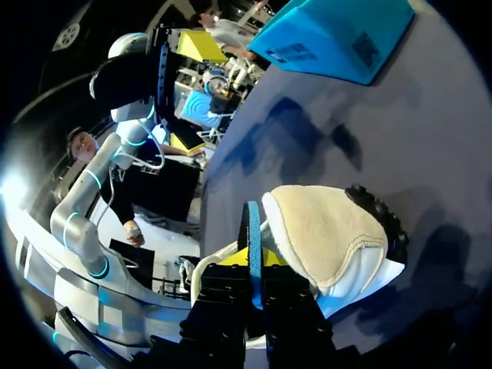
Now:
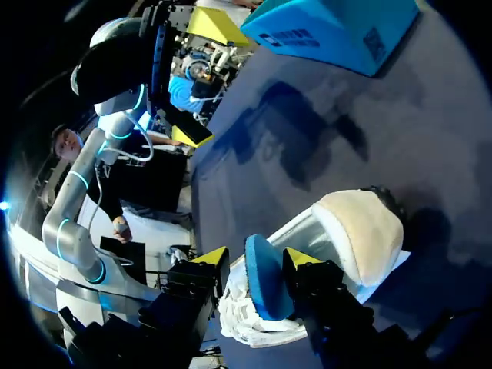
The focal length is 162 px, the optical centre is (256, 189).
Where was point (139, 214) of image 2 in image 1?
[151, 223]
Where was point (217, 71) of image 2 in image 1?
[235, 88]
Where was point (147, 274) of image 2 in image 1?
[154, 281]
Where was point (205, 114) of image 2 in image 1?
[223, 130]
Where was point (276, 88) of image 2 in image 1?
[281, 103]
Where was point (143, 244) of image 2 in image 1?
[152, 252]
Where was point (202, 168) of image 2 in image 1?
[212, 181]
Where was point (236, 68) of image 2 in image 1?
[253, 85]
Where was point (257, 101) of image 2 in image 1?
[264, 117]
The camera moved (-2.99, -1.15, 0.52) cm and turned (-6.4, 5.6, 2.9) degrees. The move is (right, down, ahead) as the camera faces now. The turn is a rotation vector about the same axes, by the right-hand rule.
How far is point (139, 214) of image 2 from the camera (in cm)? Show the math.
Same point in image 1: (151, 223)
Lens distortion: too large to triangulate
Depth: about 251.0 cm
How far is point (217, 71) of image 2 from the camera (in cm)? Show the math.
Same point in image 1: (235, 88)
Lens distortion: too large to triangulate
Depth: about 221.9 cm
